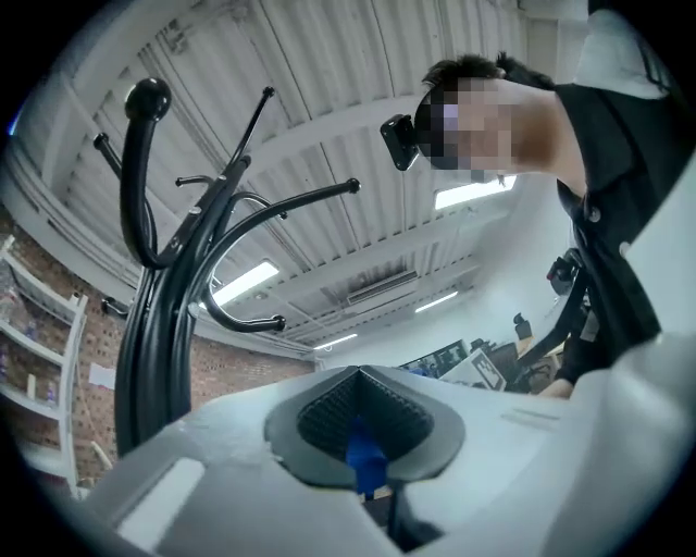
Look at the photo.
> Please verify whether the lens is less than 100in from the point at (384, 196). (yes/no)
yes
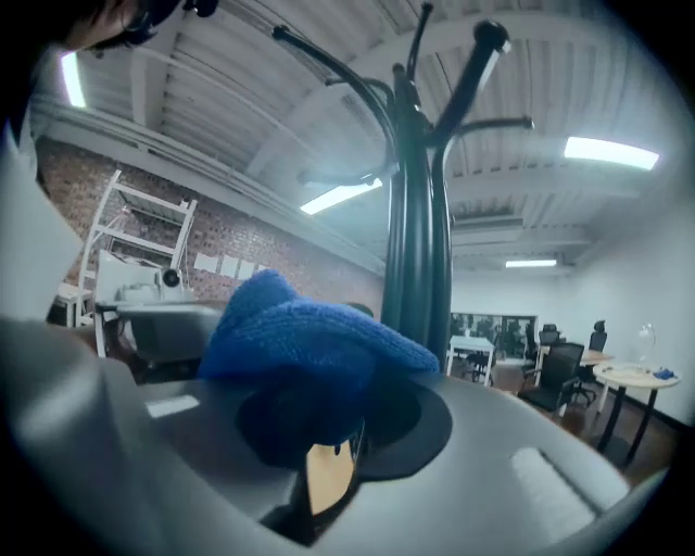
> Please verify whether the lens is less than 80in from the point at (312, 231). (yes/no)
no
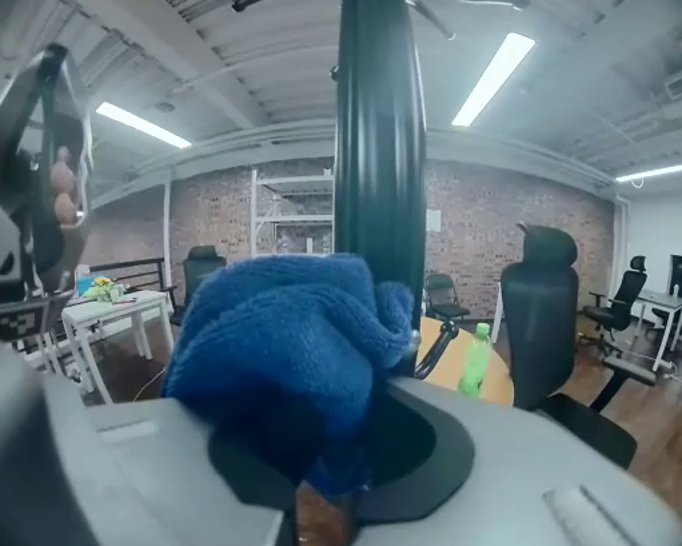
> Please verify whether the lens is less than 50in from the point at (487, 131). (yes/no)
no
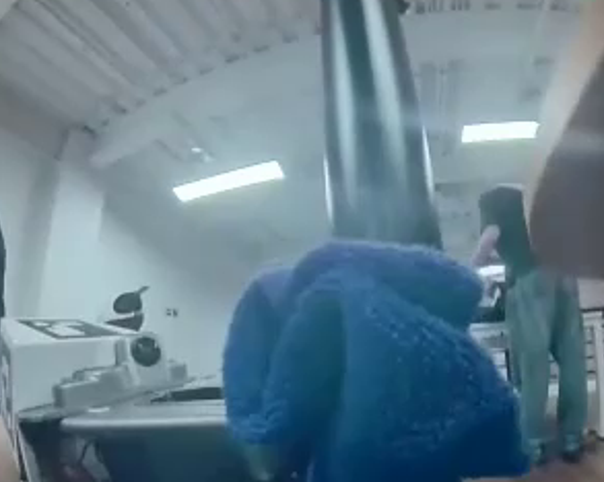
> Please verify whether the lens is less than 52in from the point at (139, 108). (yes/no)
no
